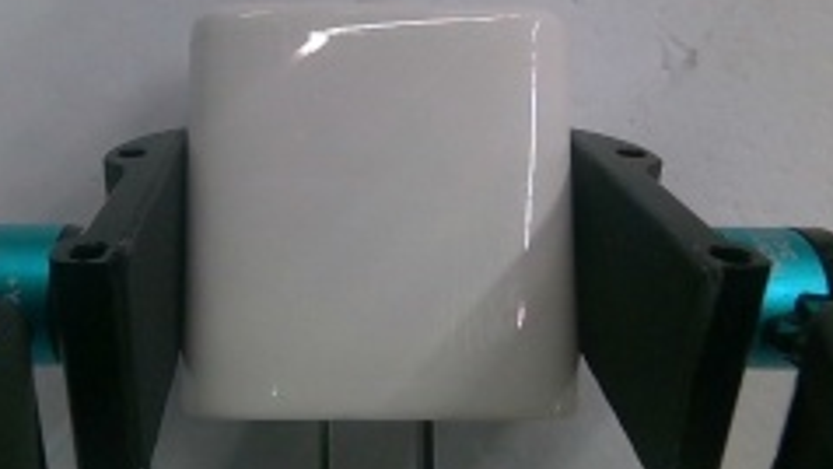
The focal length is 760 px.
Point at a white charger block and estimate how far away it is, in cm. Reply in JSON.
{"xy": [379, 187], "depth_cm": 8.2}
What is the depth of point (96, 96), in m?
0.111
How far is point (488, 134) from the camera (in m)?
0.082
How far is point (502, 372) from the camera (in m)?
0.080
